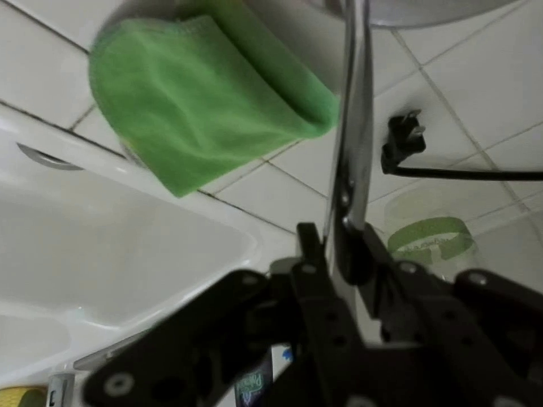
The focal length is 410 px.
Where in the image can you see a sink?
[68, 226]

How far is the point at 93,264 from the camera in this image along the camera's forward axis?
0.626 metres

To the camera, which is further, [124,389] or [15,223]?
[15,223]

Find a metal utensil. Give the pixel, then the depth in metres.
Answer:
(356,124), 0.150 metres

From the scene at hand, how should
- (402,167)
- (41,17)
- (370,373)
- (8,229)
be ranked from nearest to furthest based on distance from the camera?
(370,373), (41,17), (402,167), (8,229)

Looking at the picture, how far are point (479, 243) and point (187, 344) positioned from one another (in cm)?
40.6

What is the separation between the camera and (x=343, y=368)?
0.079 meters

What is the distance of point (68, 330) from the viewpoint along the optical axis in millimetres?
627

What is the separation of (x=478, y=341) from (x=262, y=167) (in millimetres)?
220

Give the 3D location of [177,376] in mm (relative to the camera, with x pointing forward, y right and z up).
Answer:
(85, -19, -36)

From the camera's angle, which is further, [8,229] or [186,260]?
[8,229]

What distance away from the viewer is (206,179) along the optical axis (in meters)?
0.275

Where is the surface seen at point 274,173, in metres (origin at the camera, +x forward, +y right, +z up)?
(0.304, 0.002, 0.022)

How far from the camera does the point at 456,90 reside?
25.1 centimetres

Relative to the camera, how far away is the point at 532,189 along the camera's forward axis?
14.45 inches

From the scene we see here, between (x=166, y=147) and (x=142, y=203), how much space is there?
38.0 centimetres

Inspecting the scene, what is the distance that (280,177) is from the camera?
310mm

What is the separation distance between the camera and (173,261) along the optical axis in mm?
526

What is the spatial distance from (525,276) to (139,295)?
450 mm
